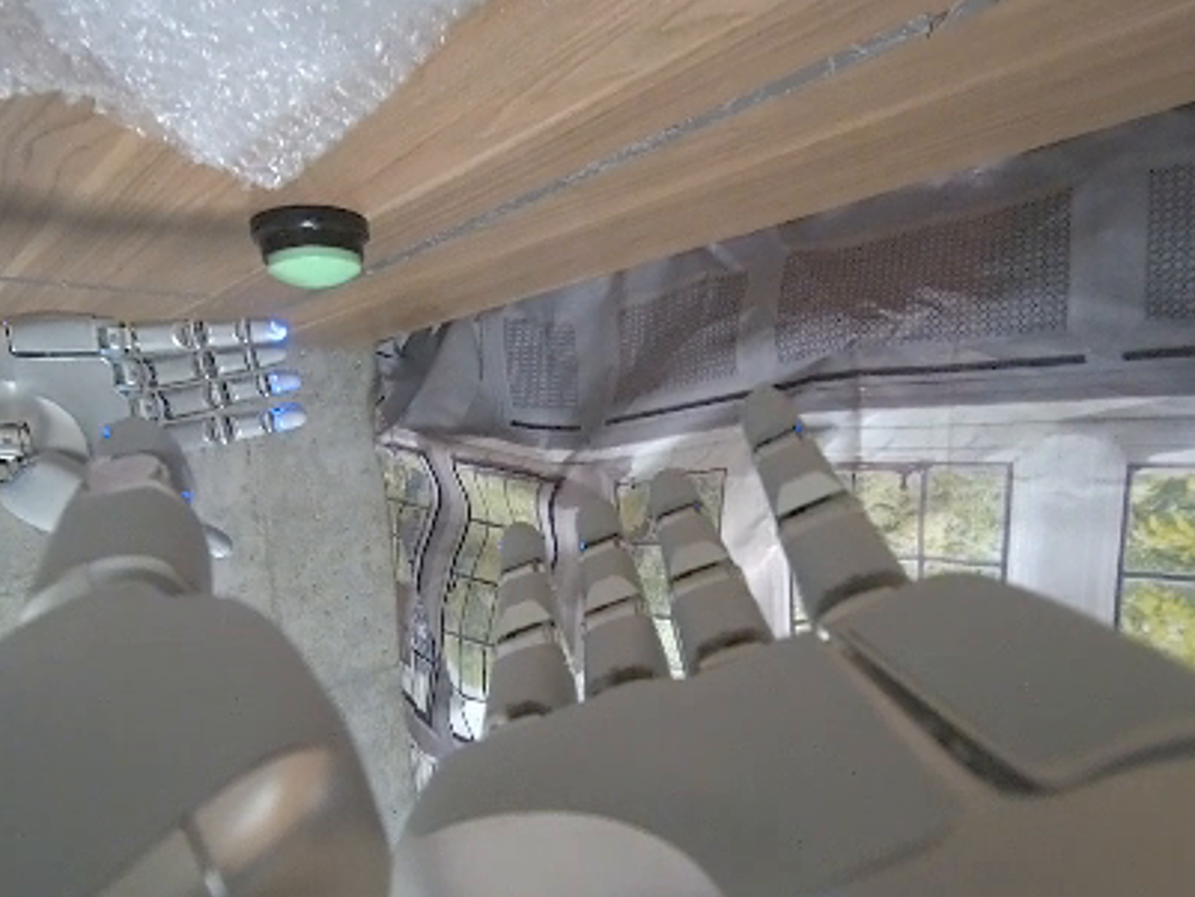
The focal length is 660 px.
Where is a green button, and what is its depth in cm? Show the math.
Position in the image: (302, 263)
Endpoints: (260, 248), (365, 248)
Apparent size = 365 - 260 = 105 px
True size ≈ 7.6 cm
Distance from the camera = focal length × true size / apparent size = 660 × 7.6 / 105 = 47.8 cm
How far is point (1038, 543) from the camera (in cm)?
48.9
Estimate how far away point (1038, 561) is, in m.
0.490
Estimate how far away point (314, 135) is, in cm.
29.3
